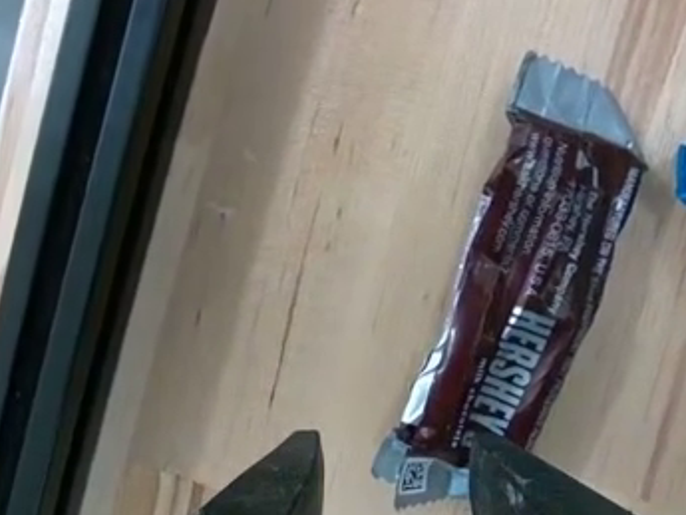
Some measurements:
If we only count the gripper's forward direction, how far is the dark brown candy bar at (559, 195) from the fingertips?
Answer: 2.7cm
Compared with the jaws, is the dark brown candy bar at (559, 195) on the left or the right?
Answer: right
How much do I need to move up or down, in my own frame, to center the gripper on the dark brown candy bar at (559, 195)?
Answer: up by 4.2cm
